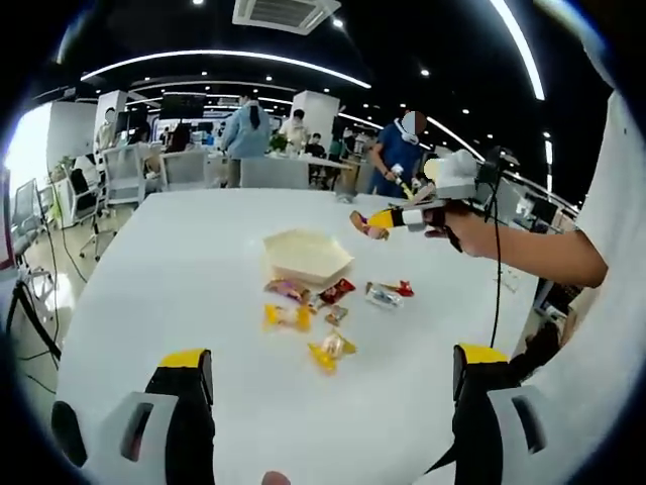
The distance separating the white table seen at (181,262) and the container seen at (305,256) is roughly 30.0 centimetres.
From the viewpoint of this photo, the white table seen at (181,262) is 40.1 centimetres away.
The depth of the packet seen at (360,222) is 36.6 centimetres.
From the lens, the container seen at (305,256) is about 51.5 centimetres away.
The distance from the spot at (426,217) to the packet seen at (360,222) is 11.5 centimetres.
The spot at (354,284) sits 46.5 centimetres from the camera.
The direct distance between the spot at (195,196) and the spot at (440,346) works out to 101.5 centimetres.
